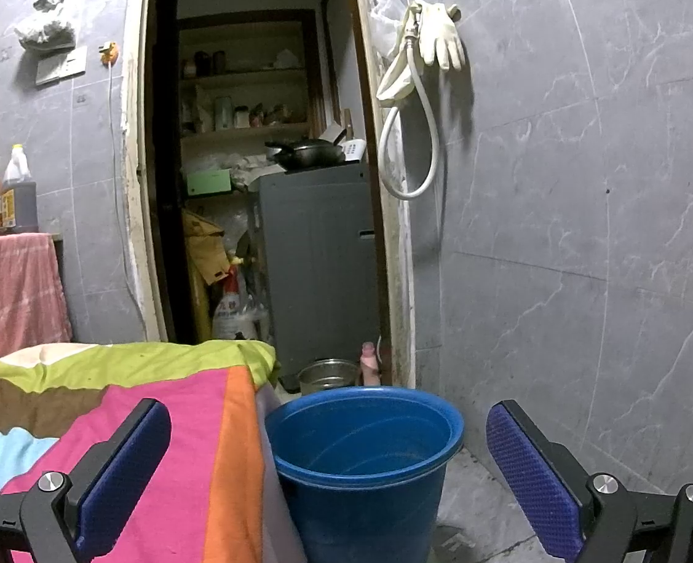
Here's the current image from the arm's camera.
Question: Is the gap between the camera and point (226, 208) smaller than 0.9 meters?
A. Yes
B. No
Answer: B.

Question: If I'm looking through this camera, how far away is point (308, 152)?
A. 0.807 meters
B. 1.516 meters
Answer: B.

Question: What distance separates point (575, 418) from the camera?
A. 1.193 meters
B. 2.457 meters
C. 0.579 meters
Answer: C.

